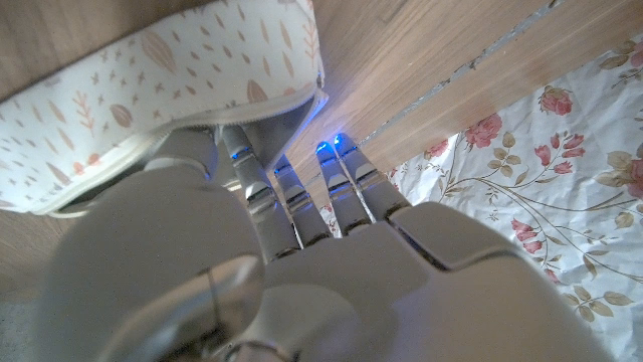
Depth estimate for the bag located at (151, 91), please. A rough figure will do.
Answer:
About 9 centimeters.
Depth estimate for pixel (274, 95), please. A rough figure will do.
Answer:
About 10 centimeters.
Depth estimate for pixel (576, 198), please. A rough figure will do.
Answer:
About 34 centimeters.
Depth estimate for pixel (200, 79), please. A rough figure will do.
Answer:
About 9 centimeters.
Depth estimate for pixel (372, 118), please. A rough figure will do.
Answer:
About 26 centimeters.
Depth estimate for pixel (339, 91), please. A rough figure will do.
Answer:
About 19 centimeters.
